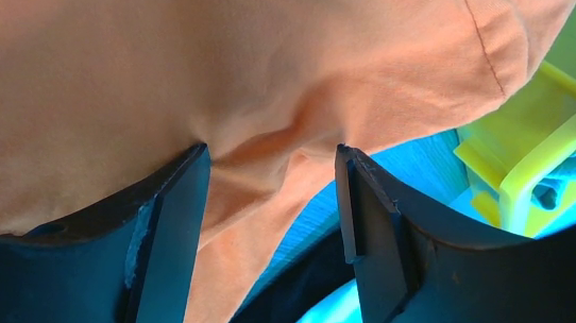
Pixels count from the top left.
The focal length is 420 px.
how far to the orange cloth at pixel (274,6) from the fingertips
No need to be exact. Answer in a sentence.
The Euclidean distance from the gripper fingertips to the orange cloth is 5 cm.

